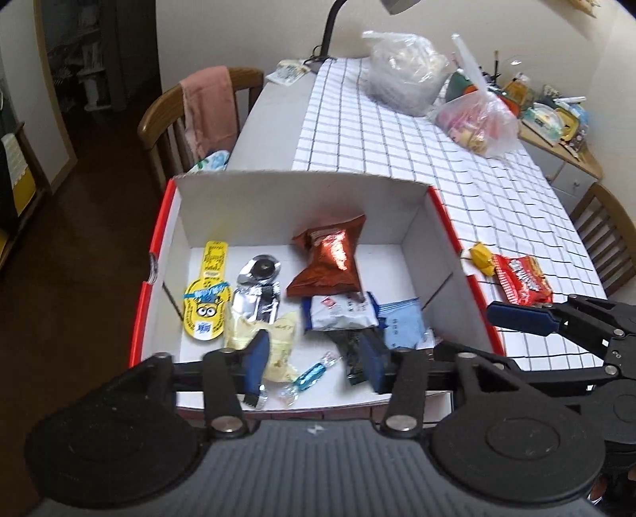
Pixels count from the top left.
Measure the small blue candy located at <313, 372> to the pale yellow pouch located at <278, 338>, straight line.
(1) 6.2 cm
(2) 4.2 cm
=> 1
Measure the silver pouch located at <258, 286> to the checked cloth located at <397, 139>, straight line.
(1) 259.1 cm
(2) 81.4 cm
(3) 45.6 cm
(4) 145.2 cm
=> 3
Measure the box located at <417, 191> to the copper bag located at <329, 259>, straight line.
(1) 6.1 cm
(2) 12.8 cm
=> 2
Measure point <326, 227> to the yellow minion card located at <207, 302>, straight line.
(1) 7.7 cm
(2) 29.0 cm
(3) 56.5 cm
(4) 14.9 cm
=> 4
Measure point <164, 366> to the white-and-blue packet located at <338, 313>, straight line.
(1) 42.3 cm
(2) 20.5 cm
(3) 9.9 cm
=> 2
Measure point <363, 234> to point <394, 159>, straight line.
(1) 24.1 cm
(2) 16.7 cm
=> 1
